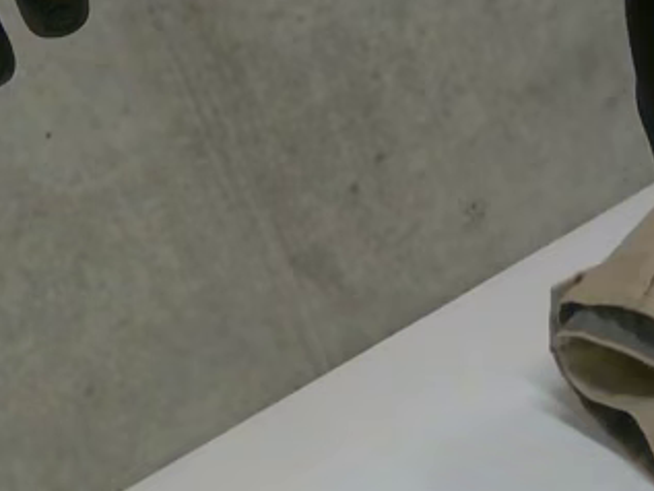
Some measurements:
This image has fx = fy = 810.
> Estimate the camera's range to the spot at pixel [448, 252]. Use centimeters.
83.7
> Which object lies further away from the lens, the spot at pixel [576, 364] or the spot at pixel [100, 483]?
spot at pixel [100, 483]
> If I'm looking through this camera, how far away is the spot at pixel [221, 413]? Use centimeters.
76.6
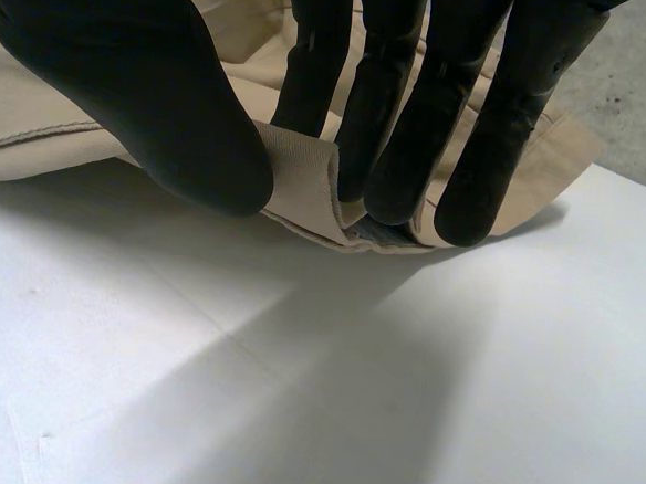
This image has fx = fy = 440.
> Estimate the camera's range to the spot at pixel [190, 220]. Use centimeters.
21.9
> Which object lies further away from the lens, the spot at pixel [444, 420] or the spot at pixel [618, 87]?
spot at pixel [618, 87]
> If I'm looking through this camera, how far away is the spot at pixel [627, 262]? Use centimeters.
31.7
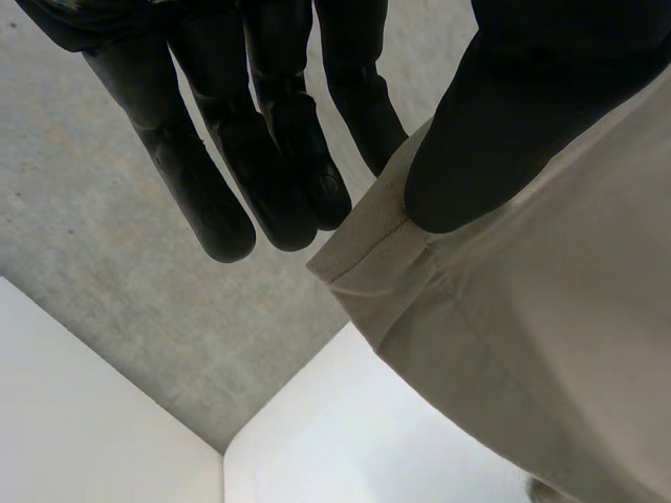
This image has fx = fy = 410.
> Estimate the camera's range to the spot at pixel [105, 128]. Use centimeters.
67.5
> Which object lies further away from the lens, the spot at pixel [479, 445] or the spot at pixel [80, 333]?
spot at pixel [80, 333]
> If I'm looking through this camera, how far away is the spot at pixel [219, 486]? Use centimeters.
67.8
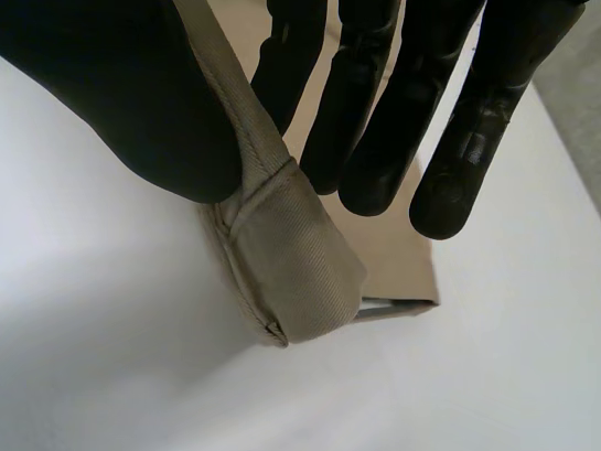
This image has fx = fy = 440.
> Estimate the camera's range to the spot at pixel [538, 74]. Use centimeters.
72.4
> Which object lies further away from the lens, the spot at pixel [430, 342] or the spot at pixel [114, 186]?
spot at pixel [430, 342]
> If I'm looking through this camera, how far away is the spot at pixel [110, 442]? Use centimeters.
24.1
